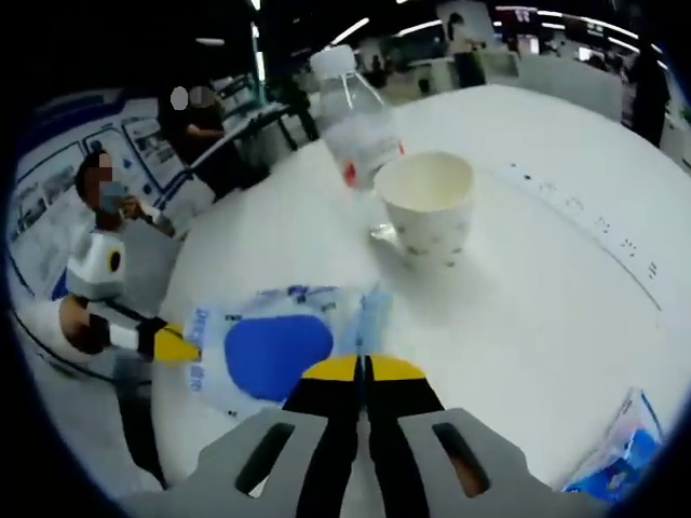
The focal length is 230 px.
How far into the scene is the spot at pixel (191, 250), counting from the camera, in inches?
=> 16.1in from the camera.
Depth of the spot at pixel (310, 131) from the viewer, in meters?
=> Around 0.652m.
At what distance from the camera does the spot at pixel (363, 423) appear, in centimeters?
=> The spot at pixel (363, 423) sits about 11.9cm away.
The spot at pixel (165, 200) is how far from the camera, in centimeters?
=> It's roughly 198.7cm from the lens.
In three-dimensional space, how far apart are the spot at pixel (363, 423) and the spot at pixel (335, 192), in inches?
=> Estimated: 11.6in.
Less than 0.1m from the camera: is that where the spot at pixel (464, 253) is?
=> Nope
